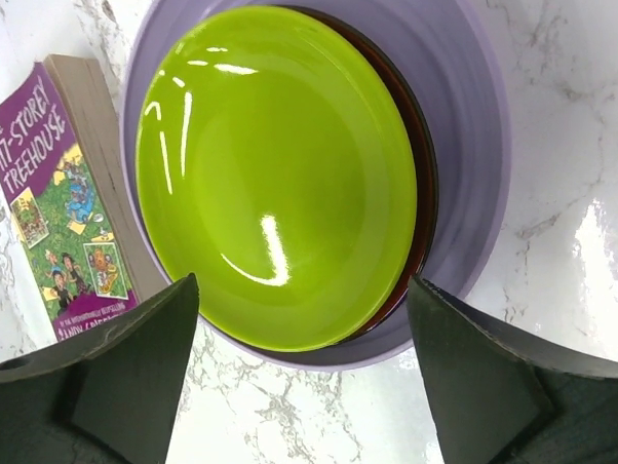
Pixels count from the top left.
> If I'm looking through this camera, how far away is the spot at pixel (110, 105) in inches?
10.2
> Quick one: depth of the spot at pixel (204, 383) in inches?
11.1
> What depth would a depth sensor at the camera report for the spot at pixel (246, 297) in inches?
7.8
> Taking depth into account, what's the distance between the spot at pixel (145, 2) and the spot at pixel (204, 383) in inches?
9.7
